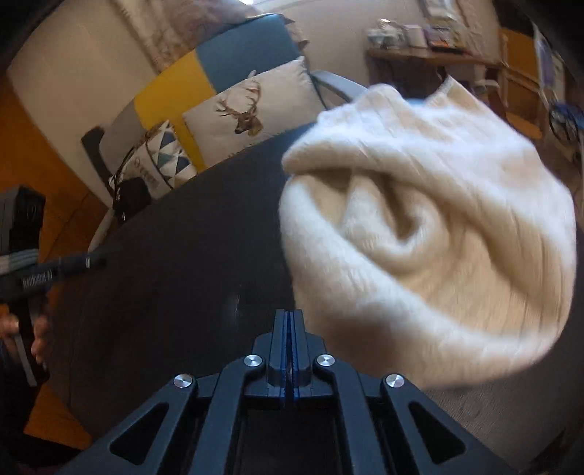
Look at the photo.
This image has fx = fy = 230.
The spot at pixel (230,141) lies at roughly 71.5 cm from the camera.
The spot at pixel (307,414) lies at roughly 12.2 cm from the camera.
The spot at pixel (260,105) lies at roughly 64.2 cm from the camera.
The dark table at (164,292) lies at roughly 25.8 cm from the camera.
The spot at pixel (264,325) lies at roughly 17.5 cm from the camera.
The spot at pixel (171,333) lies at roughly 21.2 cm from the camera.
